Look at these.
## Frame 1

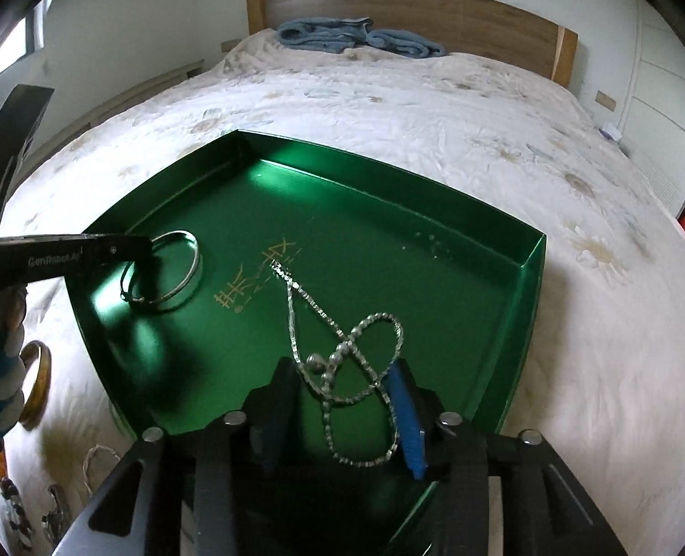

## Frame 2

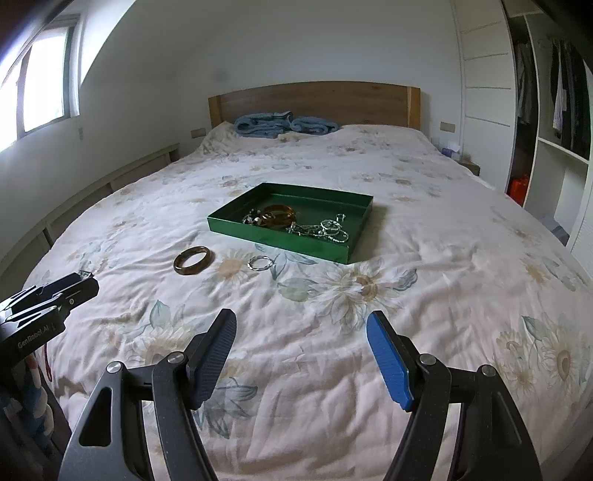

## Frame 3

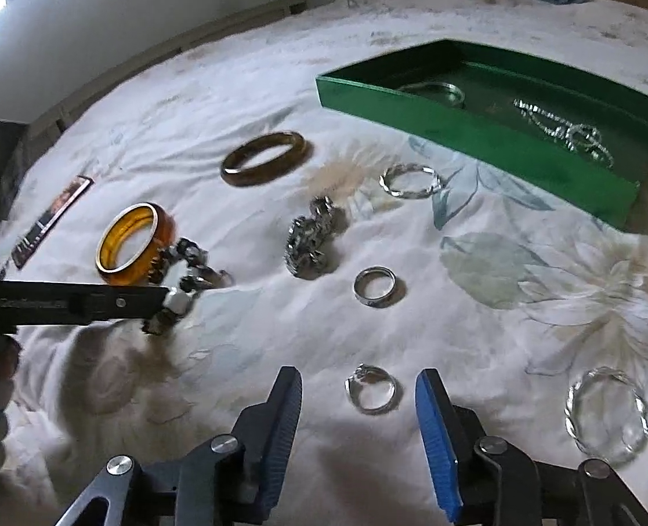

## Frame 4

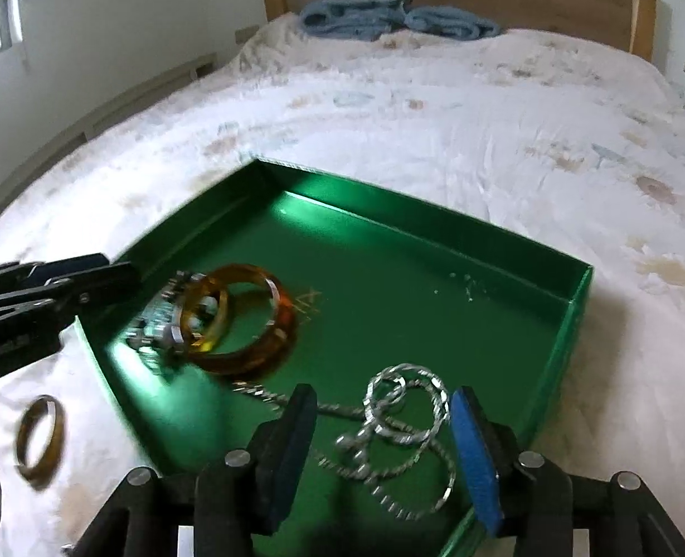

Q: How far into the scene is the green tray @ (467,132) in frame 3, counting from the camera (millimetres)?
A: From the look of it, the green tray @ (467,132) in frame 3 is 221 millimeters from the camera.
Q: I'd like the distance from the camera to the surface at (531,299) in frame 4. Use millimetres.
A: The surface at (531,299) in frame 4 is at a depth of 189 millimeters.
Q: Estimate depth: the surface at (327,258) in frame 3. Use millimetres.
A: The camera depth at the surface at (327,258) in frame 3 is 190 millimeters.
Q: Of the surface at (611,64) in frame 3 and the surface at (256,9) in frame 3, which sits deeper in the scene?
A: In terms of distance to the camera, between the surface at (611,64) in frame 3 and the surface at (256,9) in frame 3 the larger belongs to the surface at (256,9) in frame 3.
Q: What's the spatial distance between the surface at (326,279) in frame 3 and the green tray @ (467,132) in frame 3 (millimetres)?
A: The surface at (326,279) in frame 3 and the green tray @ (467,132) in frame 3 sit about 144 millimeters from each other.
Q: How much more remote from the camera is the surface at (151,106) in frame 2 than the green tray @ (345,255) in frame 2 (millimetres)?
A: The front-to-back separation from the green tray @ (345,255) in frame 2 back to the surface at (151,106) in frame 2 is 1052 millimeters.
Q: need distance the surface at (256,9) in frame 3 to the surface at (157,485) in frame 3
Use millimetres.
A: Taking depth into account, the surface at (256,9) in frame 3 and the surface at (157,485) in frame 3 are 2141 millimeters apart.
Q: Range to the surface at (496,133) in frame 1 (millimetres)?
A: The camera sees the surface at (496,133) in frame 1 at a depth of 347 millimeters.
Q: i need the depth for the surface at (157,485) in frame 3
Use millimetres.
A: The distance between the camera and the surface at (157,485) in frame 3 comes out to 64 millimeters.
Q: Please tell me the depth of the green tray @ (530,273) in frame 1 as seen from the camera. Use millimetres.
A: In camera coordinates, the green tray @ (530,273) in frame 1 has a depth of 148 millimeters.
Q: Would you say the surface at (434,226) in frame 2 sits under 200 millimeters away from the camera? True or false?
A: False
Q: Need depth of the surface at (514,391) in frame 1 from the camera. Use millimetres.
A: In camera coordinates, the surface at (514,391) in frame 1 has a depth of 90 millimeters.
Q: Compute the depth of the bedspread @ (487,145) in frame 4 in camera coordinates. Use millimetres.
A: The distance from the camera to the bedspread @ (487,145) in frame 4 is 343 millimeters.
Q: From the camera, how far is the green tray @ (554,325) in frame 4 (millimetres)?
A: In camera coordinates, the green tray @ (554,325) in frame 4 has a depth of 173 millimeters.
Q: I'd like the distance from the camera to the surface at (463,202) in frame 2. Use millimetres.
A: The surface at (463,202) in frame 2 is at a depth of 527 millimeters.
